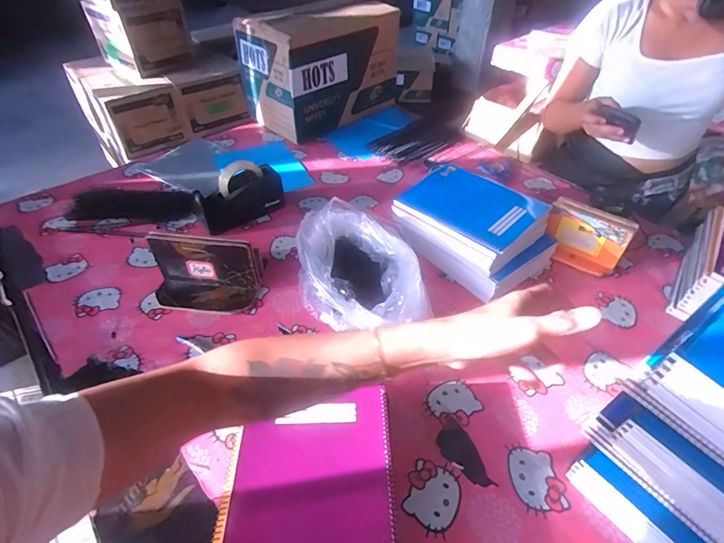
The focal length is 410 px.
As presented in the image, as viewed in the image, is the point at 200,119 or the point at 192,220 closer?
the point at 192,220

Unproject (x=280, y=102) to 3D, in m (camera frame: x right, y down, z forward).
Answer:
(-0.249, -0.512, 1.238)

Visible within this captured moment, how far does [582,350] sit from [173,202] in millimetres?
964

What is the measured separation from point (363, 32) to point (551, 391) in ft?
3.794

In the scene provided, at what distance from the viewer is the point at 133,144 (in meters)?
2.304

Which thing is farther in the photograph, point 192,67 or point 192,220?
point 192,67

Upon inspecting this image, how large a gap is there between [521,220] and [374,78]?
849 mm

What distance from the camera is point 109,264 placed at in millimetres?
883

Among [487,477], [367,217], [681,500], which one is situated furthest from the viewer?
[367,217]

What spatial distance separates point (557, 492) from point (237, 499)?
0.424m

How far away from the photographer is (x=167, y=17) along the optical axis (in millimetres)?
2190

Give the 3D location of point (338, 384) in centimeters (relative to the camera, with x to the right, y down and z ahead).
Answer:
(-2.2, 10.4, 37.4)

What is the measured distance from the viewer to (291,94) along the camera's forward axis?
1.196 metres

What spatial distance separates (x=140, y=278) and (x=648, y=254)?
1123 millimetres

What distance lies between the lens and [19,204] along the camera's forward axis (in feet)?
3.454

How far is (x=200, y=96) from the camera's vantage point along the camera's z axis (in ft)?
7.513

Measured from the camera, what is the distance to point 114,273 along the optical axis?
86.4 centimetres

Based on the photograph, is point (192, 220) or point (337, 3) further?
point (337, 3)

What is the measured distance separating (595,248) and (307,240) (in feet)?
1.957

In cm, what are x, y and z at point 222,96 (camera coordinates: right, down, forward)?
(-81.7, -102.3, 237.9)

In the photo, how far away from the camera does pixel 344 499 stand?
0.487m

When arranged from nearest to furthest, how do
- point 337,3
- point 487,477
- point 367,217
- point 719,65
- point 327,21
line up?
point 487,477 < point 367,217 < point 719,65 < point 327,21 < point 337,3

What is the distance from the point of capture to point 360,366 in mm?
368
